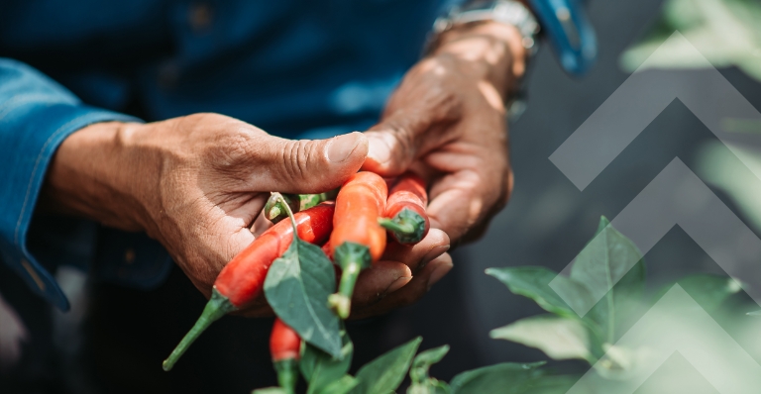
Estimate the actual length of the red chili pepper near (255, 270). 12 centimetres
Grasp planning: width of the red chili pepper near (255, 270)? 2 centimetres
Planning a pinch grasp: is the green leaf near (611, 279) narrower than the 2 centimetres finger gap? no
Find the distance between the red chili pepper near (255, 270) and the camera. 39 centimetres
